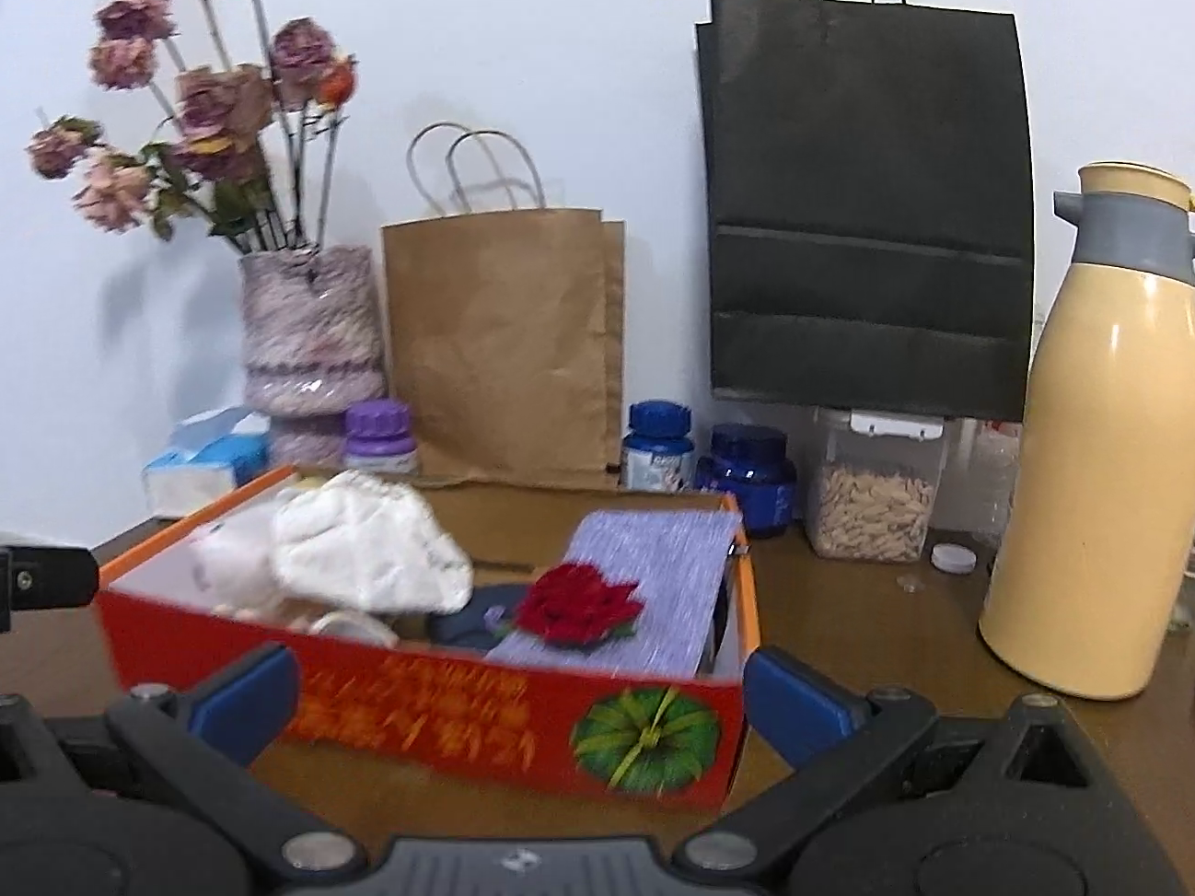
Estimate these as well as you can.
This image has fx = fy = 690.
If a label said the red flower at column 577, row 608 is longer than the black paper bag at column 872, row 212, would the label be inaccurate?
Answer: Yes.
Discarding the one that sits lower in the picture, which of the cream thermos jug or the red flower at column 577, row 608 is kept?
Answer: The cream thermos jug.
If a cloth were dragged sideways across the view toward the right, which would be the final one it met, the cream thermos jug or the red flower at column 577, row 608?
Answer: The cream thermos jug.
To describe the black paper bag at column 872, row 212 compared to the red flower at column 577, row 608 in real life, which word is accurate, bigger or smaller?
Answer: Bigger.
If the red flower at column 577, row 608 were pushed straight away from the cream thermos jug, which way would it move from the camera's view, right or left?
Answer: Left.
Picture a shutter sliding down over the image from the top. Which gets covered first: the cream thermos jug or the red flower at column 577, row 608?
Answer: The cream thermos jug.
